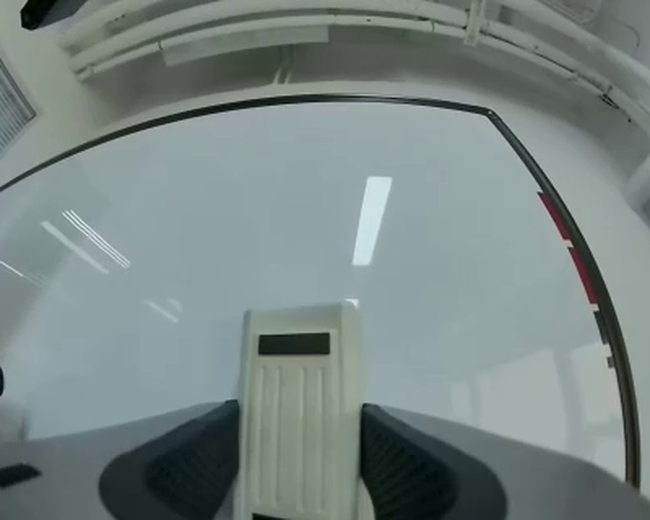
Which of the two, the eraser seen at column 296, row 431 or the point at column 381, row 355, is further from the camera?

the point at column 381, row 355

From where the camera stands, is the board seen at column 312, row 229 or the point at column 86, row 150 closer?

the board seen at column 312, row 229

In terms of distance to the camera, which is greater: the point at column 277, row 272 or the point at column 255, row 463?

the point at column 277, row 272

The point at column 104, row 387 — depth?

11.0 cm

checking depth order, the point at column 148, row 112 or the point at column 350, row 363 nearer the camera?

the point at column 350, row 363

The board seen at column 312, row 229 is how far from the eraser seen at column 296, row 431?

13.0 cm

